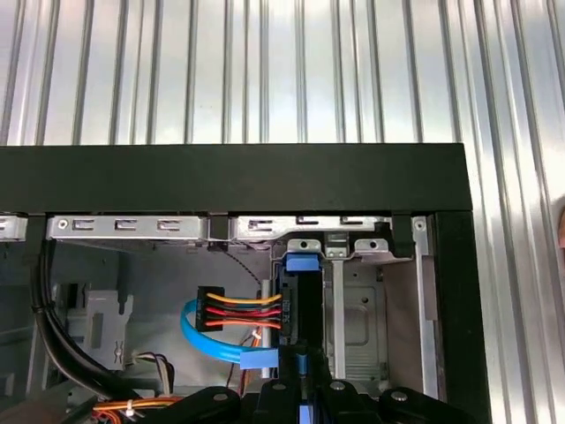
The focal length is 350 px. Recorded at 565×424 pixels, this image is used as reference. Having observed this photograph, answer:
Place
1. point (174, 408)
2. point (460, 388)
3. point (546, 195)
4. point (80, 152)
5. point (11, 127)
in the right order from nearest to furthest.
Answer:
point (174, 408) < point (460, 388) < point (80, 152) < point (546, 195) < point (11, 127)

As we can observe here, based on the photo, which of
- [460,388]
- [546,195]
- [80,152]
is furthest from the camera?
[546,195]

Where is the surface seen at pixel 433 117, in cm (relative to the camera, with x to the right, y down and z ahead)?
(15.8, -10.4, 36.5)

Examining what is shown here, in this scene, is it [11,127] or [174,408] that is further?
[11,127]

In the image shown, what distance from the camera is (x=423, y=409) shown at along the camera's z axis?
9.8 cm

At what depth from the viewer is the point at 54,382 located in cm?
23.8

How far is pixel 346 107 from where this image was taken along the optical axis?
1.213 feet

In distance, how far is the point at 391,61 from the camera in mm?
378

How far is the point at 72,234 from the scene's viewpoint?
17.7 cm

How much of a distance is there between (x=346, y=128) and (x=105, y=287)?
0.910 ft

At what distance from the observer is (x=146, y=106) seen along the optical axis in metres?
0.375

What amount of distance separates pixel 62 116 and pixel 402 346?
16.01 inches

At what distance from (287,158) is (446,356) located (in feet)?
0.391

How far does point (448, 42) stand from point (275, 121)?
8.30 inches

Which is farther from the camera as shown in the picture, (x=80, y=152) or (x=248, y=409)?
(x=80, y=152)

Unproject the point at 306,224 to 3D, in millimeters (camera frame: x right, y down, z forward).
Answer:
(12, 4, 174)

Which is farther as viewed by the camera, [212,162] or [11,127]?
[11,127]

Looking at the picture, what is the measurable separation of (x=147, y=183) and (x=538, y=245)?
36.0 centimetres

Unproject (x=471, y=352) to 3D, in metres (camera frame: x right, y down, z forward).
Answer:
(0.086, 0.062, 0.157)

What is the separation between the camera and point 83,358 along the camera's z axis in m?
0.217

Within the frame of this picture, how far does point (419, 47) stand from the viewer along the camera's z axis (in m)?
0.380

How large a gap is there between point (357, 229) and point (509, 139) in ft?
0.929

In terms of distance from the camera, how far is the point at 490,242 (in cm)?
34.1
